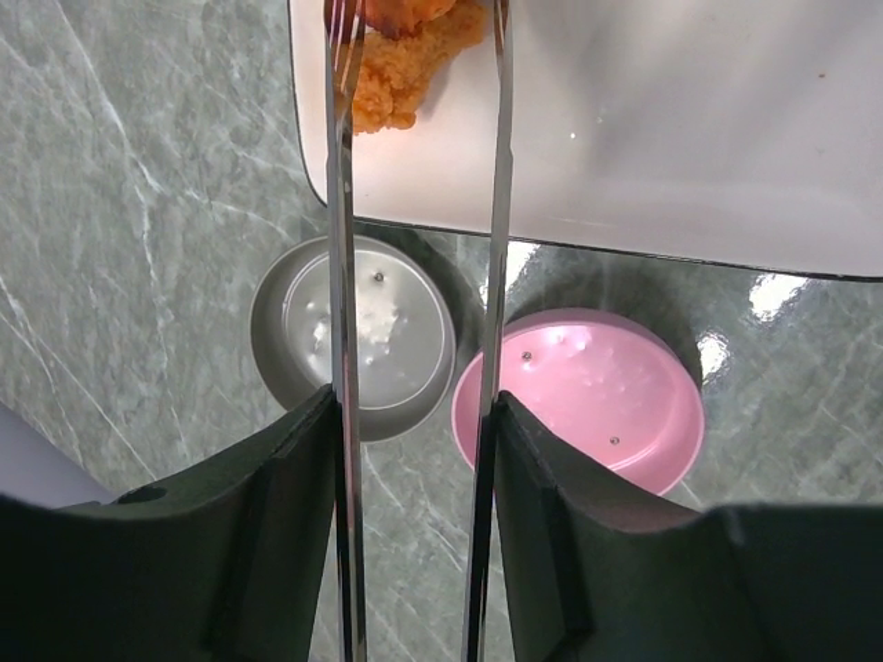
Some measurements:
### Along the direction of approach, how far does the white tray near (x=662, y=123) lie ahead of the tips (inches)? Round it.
about 4 inches

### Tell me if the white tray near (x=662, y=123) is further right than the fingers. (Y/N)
Y

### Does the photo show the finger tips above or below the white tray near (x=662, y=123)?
below

